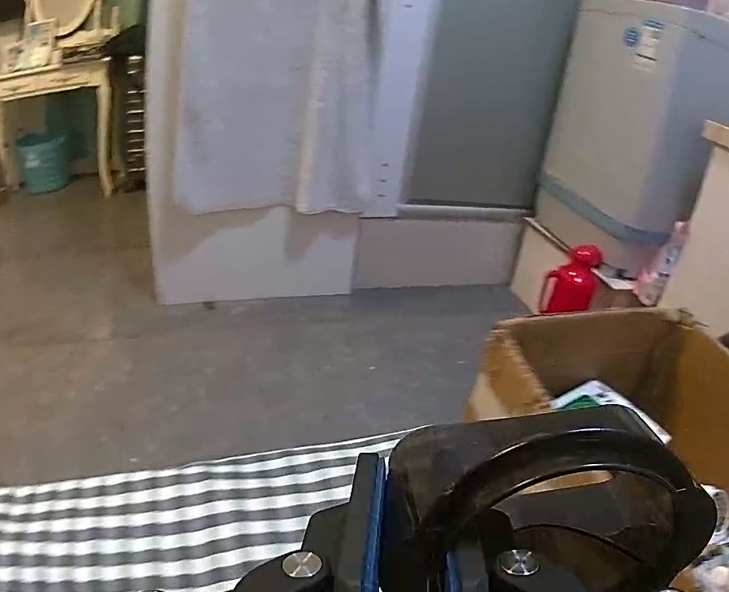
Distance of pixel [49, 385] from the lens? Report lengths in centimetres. ~109.0cm
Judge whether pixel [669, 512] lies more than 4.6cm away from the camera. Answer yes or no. yes
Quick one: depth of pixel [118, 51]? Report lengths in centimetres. ~199.0cm
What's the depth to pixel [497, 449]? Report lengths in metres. ~0.089m
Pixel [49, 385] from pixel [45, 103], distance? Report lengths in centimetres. ~202.4cm
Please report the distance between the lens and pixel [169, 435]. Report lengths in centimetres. ~100.8cm
